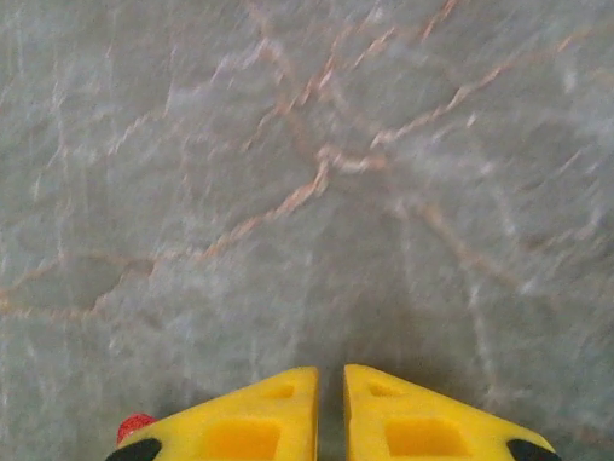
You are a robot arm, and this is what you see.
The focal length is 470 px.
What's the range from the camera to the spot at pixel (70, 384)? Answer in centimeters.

14

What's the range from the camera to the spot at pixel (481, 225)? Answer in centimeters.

8

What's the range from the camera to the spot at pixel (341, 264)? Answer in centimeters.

10

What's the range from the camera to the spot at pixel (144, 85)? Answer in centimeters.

12

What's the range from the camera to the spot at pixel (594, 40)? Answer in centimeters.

7

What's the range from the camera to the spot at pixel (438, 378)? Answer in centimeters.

9

